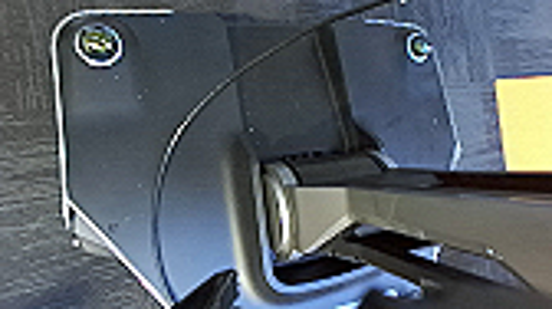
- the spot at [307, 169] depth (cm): 37.3
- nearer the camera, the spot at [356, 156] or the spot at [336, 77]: spot at [356, 156]
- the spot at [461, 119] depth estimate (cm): 94.6
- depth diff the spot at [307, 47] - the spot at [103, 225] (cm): 18.6
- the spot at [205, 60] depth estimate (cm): 42.7
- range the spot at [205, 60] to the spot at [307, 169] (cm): 21.8
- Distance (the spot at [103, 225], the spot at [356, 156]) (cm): 33.4
